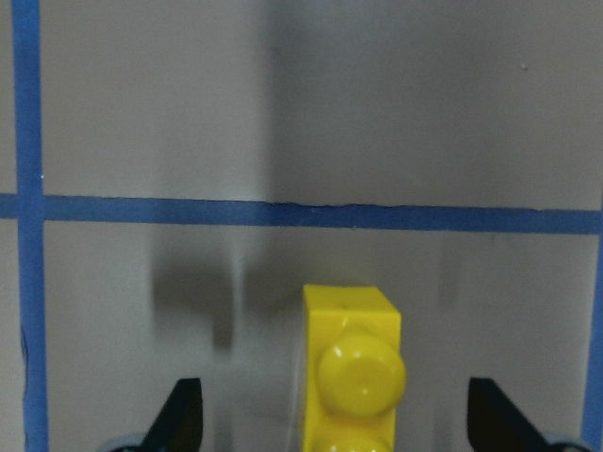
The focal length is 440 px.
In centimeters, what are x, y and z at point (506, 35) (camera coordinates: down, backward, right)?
(-7.7, -17.4, 8.1)

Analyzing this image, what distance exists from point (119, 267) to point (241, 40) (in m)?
0.10

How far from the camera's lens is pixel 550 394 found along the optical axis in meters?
0.19

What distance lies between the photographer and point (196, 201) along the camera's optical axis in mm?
175

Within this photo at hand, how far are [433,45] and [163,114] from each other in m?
0.11

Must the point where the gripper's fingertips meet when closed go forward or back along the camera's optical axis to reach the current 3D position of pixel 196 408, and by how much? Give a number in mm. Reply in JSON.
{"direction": "back", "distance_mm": 21}

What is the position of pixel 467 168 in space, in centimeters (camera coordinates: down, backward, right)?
(-2.4, -17.9, 6.7)

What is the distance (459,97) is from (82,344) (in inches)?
7.22

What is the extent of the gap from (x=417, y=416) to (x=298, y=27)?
169 mm

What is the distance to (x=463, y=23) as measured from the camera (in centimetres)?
17.3

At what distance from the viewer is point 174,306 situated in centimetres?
17.9

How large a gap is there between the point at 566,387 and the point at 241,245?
15.4 centimetres

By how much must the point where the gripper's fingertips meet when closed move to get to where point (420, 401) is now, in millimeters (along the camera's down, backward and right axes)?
(17, -27, 38)

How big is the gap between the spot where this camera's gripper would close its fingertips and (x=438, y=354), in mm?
52

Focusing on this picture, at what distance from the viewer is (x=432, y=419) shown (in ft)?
0.62

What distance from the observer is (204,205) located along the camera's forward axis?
0.576 ft

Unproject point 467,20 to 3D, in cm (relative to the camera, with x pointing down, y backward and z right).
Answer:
(-8.3, -17.3, 6.5)

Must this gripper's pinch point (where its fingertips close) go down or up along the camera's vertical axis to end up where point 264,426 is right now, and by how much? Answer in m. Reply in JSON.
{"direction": "down", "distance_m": 0.027}

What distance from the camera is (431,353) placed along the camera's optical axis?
0.19 metres

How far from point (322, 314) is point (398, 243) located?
0.176 ft

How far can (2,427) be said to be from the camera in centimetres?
18.1

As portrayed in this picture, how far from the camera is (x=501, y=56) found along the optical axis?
175 mm
